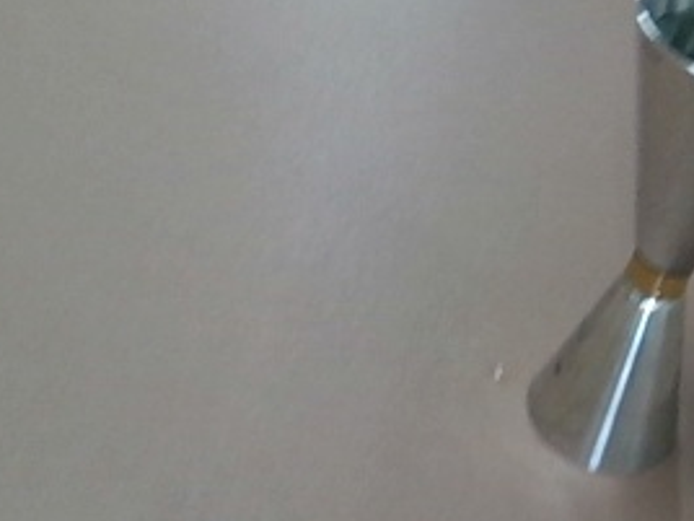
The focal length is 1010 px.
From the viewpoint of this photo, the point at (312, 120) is 34.9 centimeters away.
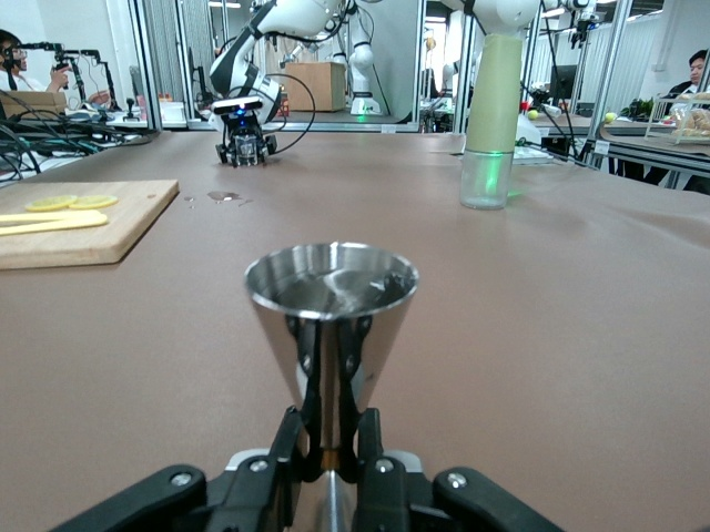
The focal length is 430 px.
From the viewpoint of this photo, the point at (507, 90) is 59.2 centimeters away.
